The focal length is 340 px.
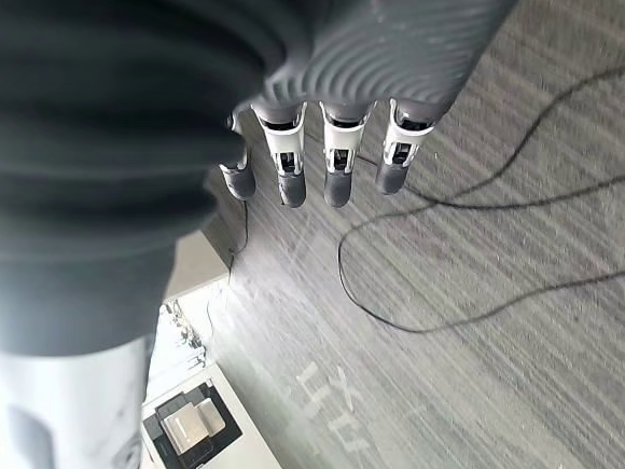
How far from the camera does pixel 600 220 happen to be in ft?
1.927

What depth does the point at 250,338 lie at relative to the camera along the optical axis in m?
2.069

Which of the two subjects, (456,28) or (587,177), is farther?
(587,177)

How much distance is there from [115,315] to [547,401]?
968 millimetres

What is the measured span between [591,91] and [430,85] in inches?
24.69

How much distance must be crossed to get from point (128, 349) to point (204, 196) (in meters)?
0.033

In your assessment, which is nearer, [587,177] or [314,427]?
[587,177]

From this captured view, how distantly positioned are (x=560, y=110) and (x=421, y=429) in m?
1.009

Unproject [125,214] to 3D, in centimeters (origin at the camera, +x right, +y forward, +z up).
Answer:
(-3.0, 5.3, 0.3)

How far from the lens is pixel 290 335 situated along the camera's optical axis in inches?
63.72

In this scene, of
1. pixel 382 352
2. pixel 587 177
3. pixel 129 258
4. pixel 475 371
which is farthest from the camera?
pixel 382 352

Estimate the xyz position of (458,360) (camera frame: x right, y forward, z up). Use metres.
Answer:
(0.393, 0.905, -0.340)

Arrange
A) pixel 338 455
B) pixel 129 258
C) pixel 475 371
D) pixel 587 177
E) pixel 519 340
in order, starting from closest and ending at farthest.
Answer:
pixel 129 258
pixel 587 177
pixel 519 340
pixel 475 371
pixel 338 455

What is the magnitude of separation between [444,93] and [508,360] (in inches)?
34.69

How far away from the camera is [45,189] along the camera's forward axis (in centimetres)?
4.6

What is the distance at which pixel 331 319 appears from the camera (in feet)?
4.259

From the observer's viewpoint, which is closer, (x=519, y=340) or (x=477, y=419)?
(x=519, y=340)

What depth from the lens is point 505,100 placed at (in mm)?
634

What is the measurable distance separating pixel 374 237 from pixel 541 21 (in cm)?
58.7

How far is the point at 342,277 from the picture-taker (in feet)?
3.818

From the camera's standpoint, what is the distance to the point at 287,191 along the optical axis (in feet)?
0.647

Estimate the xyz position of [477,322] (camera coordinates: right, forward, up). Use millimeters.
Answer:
(404, 826, -217)

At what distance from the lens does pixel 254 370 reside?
87.31 inches
